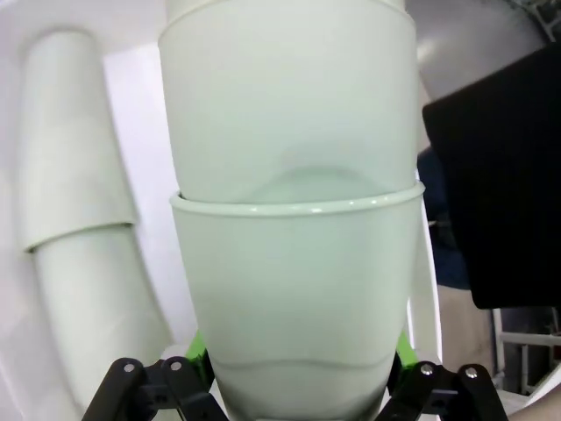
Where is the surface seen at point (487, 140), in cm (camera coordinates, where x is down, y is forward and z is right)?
(-12.7, 41.5, 33.3)

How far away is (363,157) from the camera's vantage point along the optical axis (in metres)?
0.063

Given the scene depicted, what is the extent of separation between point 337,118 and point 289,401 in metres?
0.079

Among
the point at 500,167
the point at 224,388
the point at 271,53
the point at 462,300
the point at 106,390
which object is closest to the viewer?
the point at 271,53

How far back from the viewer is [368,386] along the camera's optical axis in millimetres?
87

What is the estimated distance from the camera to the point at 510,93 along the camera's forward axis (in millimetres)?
357

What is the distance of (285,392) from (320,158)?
67 millimetres

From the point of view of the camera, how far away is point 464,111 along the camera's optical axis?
1.457 feet

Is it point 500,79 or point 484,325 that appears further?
point 484,325

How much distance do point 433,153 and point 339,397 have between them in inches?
21.99

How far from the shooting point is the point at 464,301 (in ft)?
5.081

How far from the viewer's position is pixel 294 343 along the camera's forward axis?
0.075m

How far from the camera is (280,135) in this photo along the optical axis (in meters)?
0.059

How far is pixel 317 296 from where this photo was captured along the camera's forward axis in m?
0.069

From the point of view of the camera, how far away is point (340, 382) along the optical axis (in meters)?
0.081

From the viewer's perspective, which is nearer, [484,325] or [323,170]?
[323,170]

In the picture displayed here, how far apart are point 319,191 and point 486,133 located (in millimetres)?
496

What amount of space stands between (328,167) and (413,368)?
0.075m

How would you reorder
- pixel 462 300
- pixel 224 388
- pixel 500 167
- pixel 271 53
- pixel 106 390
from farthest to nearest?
pixel 462 300 → pixel 500 167 → pixel 224 388 → pixel 106 390 → pixel 271 53

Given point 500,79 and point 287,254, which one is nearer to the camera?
point 287,254

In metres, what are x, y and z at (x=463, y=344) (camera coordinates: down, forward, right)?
(0.724, 1.501, 1.060)

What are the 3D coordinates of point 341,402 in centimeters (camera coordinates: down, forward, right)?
(5.7, 8.5, 1.9)
